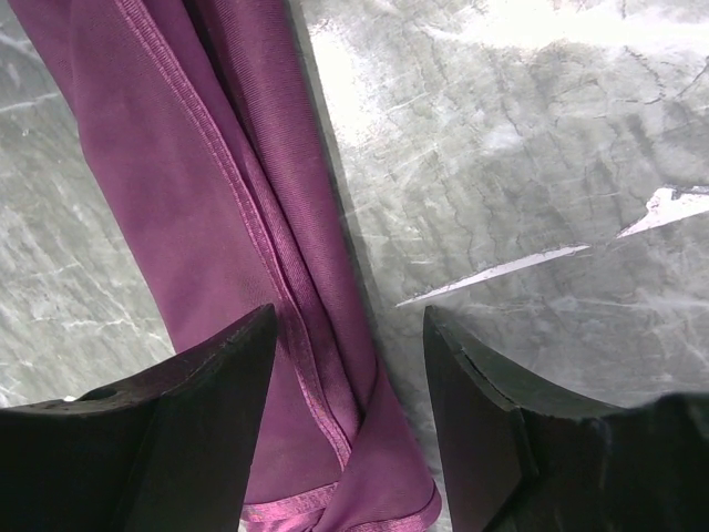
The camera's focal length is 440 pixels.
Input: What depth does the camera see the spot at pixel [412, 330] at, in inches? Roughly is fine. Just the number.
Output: 6
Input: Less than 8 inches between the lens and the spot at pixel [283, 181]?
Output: yes
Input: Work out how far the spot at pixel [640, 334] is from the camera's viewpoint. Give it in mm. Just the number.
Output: 129
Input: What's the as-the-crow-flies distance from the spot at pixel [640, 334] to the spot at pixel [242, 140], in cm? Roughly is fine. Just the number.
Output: 14
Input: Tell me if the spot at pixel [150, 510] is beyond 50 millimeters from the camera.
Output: yes
